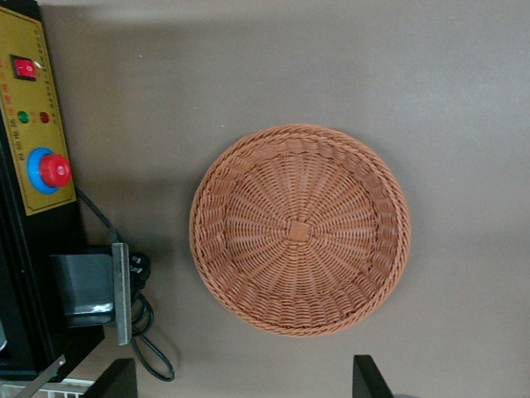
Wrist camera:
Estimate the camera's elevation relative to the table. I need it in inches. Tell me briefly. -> The camera is at 20.7 inches.
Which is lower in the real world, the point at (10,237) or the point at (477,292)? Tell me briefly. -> It's the point at (477,292).
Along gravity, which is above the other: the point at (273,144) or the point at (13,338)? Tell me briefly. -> It's the point at (13,338).
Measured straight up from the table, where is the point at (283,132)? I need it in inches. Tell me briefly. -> Its height is 2.2 inches.
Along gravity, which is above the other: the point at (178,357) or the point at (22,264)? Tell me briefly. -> The point at (22,264) is higher.
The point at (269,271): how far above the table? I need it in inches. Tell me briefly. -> Its height is 0.6 inches.
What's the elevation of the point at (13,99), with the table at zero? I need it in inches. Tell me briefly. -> It's 3.6 inches up.
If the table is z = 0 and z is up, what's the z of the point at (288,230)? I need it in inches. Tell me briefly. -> Its height is 0.6 inches.
